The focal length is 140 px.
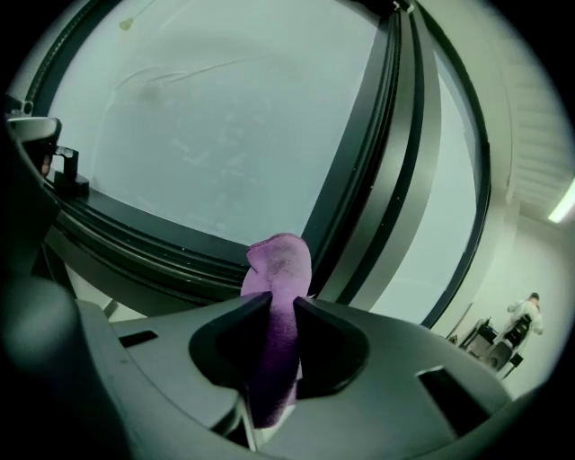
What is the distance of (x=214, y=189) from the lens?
15.8cm

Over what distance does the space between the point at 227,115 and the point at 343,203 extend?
17.7 centimetres

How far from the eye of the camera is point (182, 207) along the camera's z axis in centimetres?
15.4

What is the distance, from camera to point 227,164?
153 mm

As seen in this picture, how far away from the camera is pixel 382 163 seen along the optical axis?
10.6cm

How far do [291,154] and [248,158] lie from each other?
0.056 metres

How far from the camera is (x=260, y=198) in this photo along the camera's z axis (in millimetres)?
176

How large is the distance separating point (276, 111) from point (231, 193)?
0.123 meters

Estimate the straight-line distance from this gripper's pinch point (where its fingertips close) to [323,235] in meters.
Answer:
0.081

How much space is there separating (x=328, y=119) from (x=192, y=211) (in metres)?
0.228

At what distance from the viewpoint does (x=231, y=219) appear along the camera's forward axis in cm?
17.6

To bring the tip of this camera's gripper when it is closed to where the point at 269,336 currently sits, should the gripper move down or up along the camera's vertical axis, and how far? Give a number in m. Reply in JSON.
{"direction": "down", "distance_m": 0.034}

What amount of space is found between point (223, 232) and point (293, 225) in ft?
0.330

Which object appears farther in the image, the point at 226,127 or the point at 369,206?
the point at 226,127

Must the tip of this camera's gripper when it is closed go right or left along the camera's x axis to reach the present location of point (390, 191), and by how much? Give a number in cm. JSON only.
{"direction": "right", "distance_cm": 11.0}

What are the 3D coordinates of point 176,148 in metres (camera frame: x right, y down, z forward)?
(-0.142, -0.104, 0.128)

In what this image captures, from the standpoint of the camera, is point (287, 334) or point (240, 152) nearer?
point (287, 334)

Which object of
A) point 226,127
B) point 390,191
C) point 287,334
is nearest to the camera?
point 287,334

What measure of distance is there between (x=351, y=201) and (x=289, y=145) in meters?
0.107

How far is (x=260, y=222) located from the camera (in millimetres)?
186

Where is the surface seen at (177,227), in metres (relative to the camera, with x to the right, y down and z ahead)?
(-0.156, -0.003, 0.160)

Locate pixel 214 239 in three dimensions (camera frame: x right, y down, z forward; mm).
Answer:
(-104, 14, 177)

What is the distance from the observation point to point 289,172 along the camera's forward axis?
0.568 ft

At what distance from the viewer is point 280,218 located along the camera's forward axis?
7.53 inches

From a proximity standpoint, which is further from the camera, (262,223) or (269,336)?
(262,223)

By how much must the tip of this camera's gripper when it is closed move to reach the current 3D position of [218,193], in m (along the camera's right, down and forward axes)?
(-0.083, -0.100, 0.055)

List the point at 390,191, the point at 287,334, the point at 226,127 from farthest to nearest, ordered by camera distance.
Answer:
the point at 226,127, the point at 390,191, the point at 287,334
